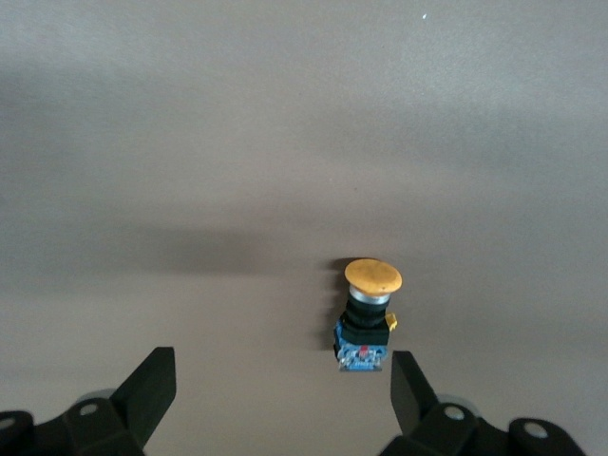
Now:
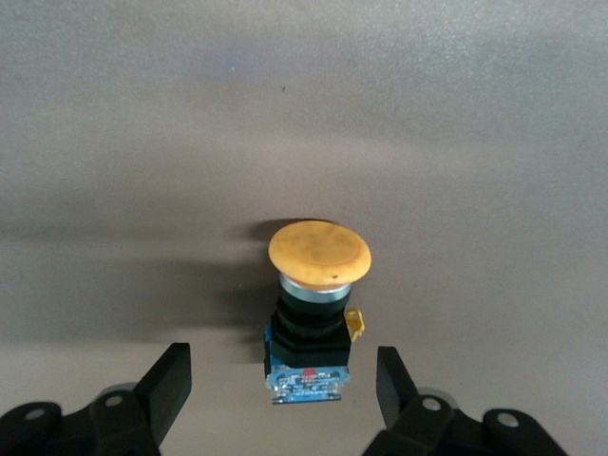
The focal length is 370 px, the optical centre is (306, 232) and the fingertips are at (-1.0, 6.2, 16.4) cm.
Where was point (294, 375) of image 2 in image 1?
[355, 350]
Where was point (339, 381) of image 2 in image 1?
[381, 357]
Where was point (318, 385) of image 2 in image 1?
[369, 358]
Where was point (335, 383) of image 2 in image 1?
[379, 358]
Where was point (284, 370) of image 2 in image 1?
[349, 347]
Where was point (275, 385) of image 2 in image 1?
[342, 357]
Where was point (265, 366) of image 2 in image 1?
[335, 347]
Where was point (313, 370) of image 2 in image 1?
[366, 347]
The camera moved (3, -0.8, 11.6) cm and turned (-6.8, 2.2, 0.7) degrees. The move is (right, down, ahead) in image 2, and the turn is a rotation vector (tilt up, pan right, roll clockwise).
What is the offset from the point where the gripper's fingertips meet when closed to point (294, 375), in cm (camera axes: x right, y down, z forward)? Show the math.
Same point in image 1: (355, 350)
Lens distortion: small
Without the rotation = (355, 350) rotated by (6.8, -2.2, -0.7) degrees = (340, 302)
Parallax in y = 302 − 375 = -73 px
Pixels from centre = 302 − 232 = 70 px
Depth = (focal length × move down − pixels from centre × move ahead) ÷ parallax = (370 × (-0.8) − 70 × 11.6) ÷ (-73) = (-296 − 812) ÷ (-73) = -1108 ÷ (-73) = 15.2 cm
Right of the camera = (x − centre x) × depth ÷ focal length = (294 − 306) × 15.2 ÷ 370 = -0.5 cm
Down from the camera = (y − centre y) × depth ÷ focal length = (375 − 232) × 15.2 ÷ 370 = 5.9 cm
Offset = (right, down, depth) − fingertips = (-0.5, 5.9, 15.2) − (-1.0, 6.2, 16.4) = (0.5, -0.3, -1.2) cm
Is that point where the fingertips would close? yes
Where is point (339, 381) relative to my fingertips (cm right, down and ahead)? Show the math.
Same point in image 1: (381, 357)
Lens distortion: small
Without the rotation = (381, 357) rotated by (6.8, -2.2, -0.7) degrees = (365, 308)
Parallax in y = 308 − 381 = -73 px
Pixels from centre = 308 − 232 = 76 px
Depth = (focal length × move down − pixels from centre × move ahead) ÷ parallax = (370 × (-0.8) − 76 × 11.6) ÷ (-73) = (-296 − 881.6) ÷ (-73) = -1177.6 ÷ (-73) = 16.1 cm
Right of the camera = (x − centre x) × depth ÷ focal length = (339 − 306) × 16.1 ÷ 370 = 1.4 cm
Down from the camera = (y − centre y) × depth ÷ focal length = (381 − 232) × 16.1 ÷ 370 = 6.5 cm
Offset = (right, down, depth) − fingertips = (1.4, 6.5, 16.1) − (-1.0, 6.2, 16.4) = (2.4, 0.3, -0.3) cm
Is that point where the fingertips would close? maybe
